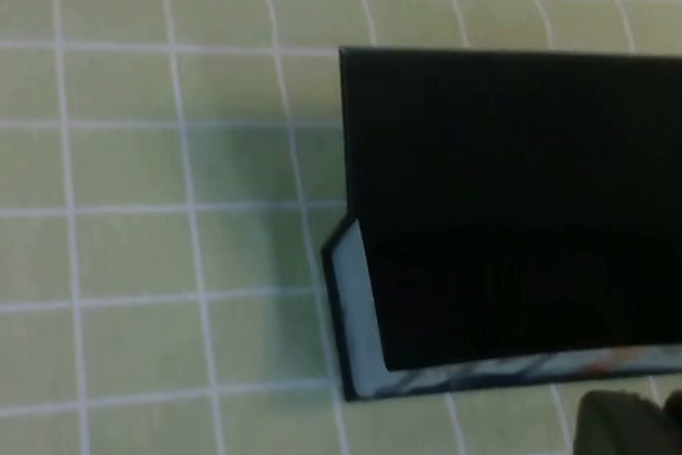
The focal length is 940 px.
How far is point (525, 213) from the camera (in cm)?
37.3
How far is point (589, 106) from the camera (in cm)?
39.3
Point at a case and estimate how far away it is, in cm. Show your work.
Position in the image: (532, 221)
Opposite edges: (516, 53), (546, 382)
Size in the image = sqrt((546 - 516)**2 + (382 - 53)**2) = 330 px
Physical size ~ 13.6 cm
Distance = focal length * physical size / size in the image = 940 * 13.6 / 330 = 38.7 cm
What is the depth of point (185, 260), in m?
0.37
